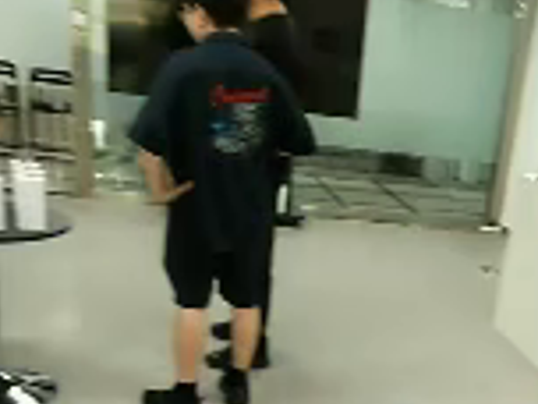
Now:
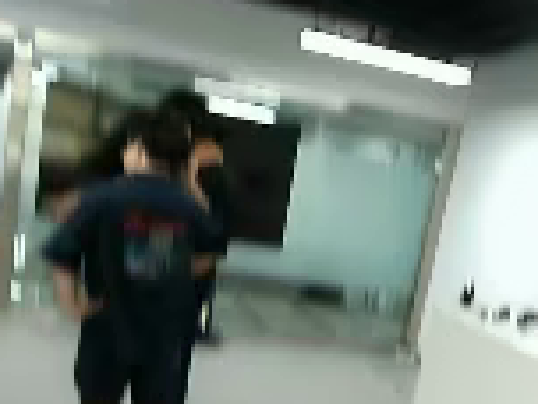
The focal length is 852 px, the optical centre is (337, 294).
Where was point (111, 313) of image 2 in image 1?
[194, 196]
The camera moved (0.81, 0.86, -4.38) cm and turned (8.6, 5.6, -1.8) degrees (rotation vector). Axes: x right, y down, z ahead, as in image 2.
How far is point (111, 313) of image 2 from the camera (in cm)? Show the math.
Match in image 1: (194, 196)
Lens distortion: small
Without the rotation = (194, 196) rotated by (-8.6, -5.6, 1.8) degrees = (109, 318)
Parallax in y = 318 - 313 = 5 px, too small to triangulate
Estimated depth: about 197.7 cm
